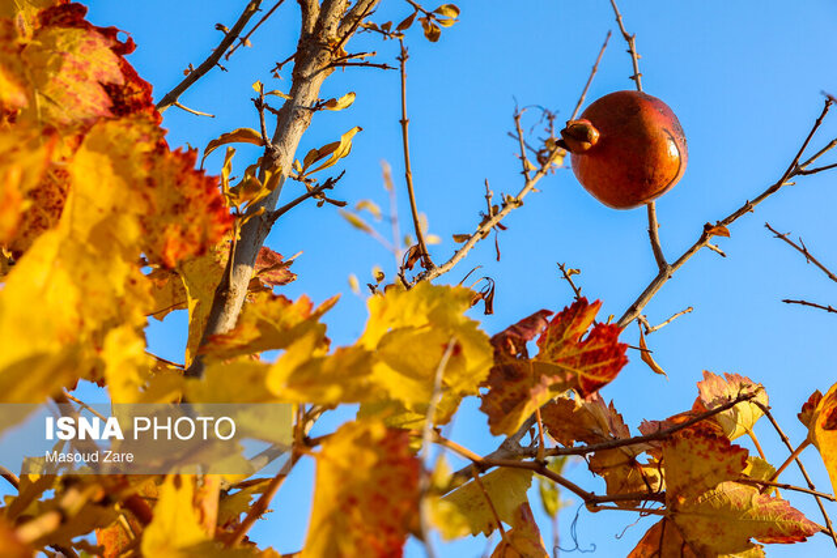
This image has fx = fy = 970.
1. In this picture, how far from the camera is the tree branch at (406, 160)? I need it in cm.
~72.5cm.
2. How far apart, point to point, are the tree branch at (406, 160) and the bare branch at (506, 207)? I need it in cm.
~19.1cm.
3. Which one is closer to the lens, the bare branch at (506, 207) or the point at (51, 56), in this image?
The point at (51, 56).
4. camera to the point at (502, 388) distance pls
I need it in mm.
~523mm.
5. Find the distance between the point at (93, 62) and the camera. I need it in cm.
~47.5cm.
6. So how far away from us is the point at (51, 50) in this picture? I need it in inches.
~18.5in.
